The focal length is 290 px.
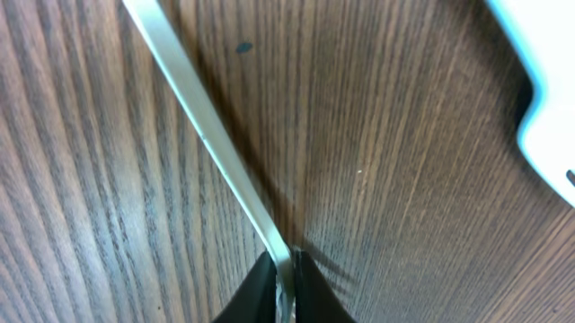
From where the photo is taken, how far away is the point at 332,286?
11.8 centimetres

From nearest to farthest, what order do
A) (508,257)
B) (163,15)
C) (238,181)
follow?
1. (163,15)
2. (238,181)
3. (508,257)

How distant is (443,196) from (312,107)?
5.5 cm

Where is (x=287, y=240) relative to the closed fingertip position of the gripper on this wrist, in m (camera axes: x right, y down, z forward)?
(0.001, -0.006, 0.008)

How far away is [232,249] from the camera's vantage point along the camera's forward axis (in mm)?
105

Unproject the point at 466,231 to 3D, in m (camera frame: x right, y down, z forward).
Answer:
(0.065, 0.025, 0.106)

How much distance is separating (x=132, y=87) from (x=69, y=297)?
97 millimetres

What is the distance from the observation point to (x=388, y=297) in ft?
0.407

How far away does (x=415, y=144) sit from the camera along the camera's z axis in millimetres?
86

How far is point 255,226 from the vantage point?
0.305 ft

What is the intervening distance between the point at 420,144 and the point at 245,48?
0.184 feet

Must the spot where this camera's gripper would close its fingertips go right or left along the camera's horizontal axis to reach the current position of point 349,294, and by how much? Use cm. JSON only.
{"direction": "right", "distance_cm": 2.7}

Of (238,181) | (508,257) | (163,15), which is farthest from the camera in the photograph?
(508,257)

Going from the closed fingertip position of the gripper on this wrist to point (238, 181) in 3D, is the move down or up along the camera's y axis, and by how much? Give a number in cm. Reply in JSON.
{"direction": "up", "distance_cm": 2.8}

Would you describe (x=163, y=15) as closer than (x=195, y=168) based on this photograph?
Yes

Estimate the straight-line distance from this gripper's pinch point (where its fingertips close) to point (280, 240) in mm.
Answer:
8

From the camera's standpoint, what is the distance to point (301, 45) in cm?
7.0

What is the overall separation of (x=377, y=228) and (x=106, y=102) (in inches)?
3.62

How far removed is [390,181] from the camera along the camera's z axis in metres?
0.092

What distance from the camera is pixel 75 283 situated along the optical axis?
0.363 ft

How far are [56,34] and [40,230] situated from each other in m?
0.067

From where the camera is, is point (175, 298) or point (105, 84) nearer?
point (105, 84)

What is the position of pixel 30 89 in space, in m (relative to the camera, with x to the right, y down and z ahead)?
(-0.065, -0.018, 0.072)

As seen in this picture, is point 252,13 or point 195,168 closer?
point 252,13

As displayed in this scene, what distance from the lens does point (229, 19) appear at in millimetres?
66

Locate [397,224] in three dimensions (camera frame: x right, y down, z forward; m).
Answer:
(0.039, 0.022, 0.102)

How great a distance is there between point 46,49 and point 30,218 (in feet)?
0.191
